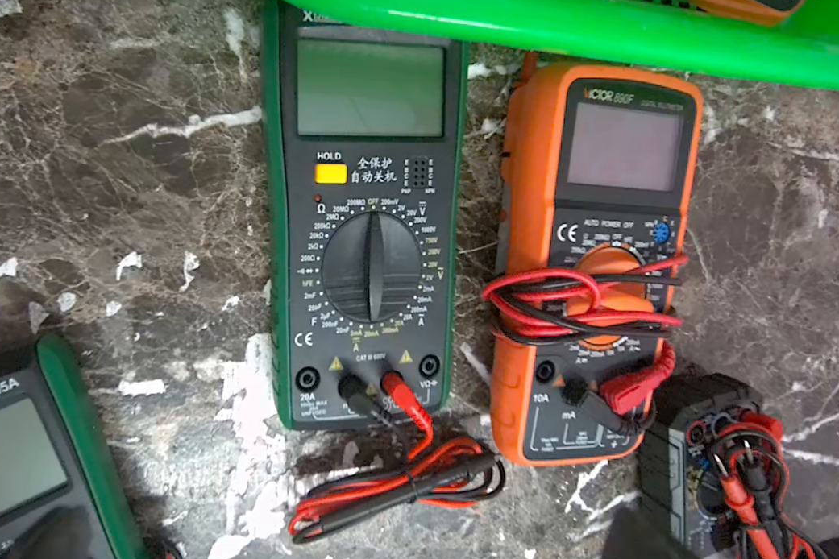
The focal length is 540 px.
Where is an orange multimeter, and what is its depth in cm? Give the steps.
Location: (602, 130)
Edges: (498, 257), (675, 276)
Apparent size = √((675 - 498)² + (276 - 257)²) = 178 px
Real size ≈ 8.0 cm
Depth = focal length × real size / apparent size = 540 × 8.0 / 178 = 24.3 cm
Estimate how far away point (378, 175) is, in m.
0.223
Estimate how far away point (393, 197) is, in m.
0.225
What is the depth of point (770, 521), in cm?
28.2
